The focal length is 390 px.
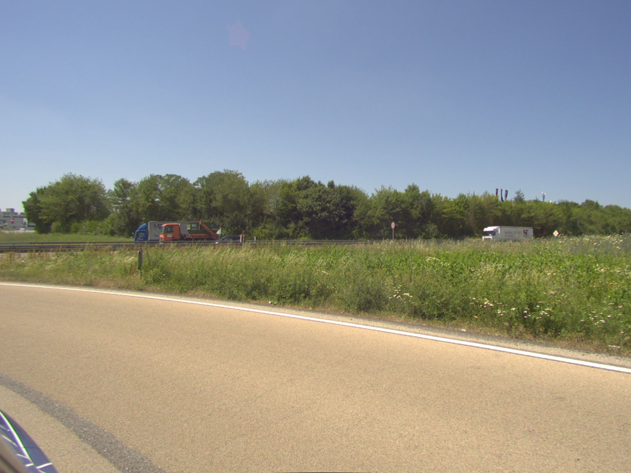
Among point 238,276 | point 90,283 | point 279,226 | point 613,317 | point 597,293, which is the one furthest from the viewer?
point 279,226

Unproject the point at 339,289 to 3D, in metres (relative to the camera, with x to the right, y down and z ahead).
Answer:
(0.51, 1.09, 8.43)

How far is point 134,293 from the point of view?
989 centimetres

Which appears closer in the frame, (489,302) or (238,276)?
(489,302)

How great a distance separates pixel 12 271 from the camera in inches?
585

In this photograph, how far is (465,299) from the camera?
641cm

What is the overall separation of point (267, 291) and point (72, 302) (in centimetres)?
425

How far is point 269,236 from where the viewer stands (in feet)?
257

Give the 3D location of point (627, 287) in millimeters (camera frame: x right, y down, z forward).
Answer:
(4950, 790, 6135)

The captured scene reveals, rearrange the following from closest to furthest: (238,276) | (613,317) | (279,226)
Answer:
(613,317) → (238,276) → (279,226)

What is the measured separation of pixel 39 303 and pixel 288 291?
5563 millimetres

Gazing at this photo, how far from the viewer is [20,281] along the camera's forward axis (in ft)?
40.8

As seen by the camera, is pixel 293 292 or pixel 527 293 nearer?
pixel 527 293

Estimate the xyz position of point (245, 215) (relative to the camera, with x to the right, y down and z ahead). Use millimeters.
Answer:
(-14060, -4042, 79228)

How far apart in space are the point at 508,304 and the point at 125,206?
8532cm

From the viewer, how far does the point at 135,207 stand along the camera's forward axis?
80.4m

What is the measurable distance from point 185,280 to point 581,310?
27.0 ft

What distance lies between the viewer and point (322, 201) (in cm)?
7889

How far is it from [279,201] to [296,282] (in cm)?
7182

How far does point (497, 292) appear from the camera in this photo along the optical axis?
621cm

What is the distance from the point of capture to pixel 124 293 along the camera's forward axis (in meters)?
9.85

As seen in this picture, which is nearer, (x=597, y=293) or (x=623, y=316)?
(x=623, y=316)

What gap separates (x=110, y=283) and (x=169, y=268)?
204 centimetres
